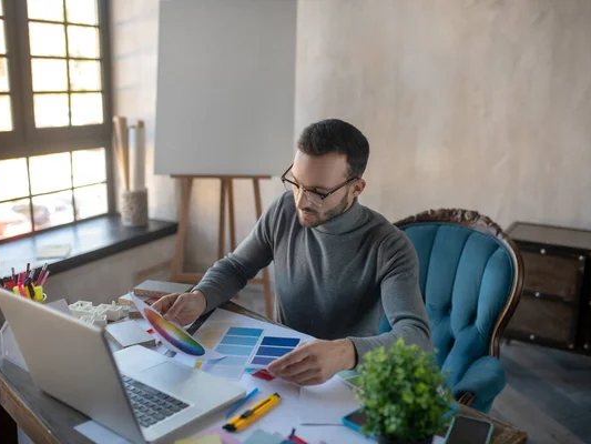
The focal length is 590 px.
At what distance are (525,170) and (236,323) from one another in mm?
2068

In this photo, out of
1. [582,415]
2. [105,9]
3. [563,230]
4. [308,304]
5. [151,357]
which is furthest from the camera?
[105,9]

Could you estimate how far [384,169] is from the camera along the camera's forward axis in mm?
3378

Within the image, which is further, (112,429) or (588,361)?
(588,361)

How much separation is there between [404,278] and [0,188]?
2.43m

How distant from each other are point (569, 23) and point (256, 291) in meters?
2.33

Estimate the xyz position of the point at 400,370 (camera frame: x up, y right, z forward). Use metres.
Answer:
(-0.22, 0.15, 0.87)

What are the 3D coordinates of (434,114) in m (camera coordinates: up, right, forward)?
(0.58, 0.75, 3.19)

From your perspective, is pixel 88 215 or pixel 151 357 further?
pixel 88 215

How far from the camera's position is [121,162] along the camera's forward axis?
3.41 m

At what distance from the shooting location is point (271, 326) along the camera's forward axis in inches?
61.1

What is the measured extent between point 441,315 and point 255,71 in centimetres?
175

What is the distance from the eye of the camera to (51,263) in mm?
2874

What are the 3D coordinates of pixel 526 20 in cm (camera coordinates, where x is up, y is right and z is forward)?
(99, 113, 290)

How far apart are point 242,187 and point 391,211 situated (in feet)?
3.18

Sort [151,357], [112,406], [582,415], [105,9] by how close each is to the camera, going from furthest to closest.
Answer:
1. [105,9]
2. [582,415]
3. [151,357]
4. [112,406]

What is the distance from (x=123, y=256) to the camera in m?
3.37

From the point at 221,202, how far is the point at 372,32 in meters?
1.26

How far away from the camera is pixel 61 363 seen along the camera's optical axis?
1072 millimetres

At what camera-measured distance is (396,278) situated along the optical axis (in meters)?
1.54

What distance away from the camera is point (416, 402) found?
0.86 metres

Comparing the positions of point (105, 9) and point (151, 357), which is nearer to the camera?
point (151, 357)

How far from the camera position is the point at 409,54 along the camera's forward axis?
318 cm
